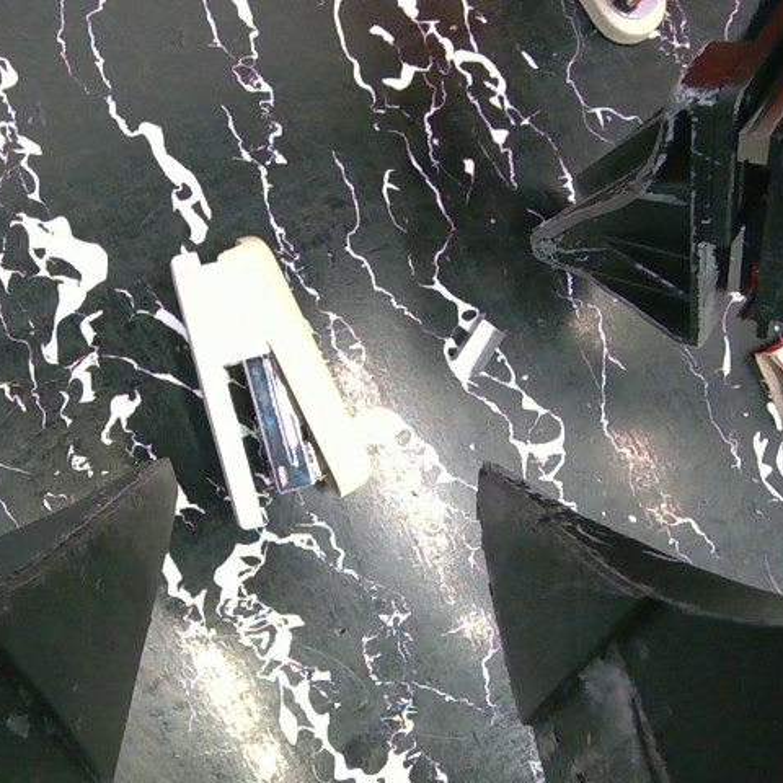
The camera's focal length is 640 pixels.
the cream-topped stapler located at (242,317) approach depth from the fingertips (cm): 9.0
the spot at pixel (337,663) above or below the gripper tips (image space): below
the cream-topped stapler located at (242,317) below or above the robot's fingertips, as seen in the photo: above
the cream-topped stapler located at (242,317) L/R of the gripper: left
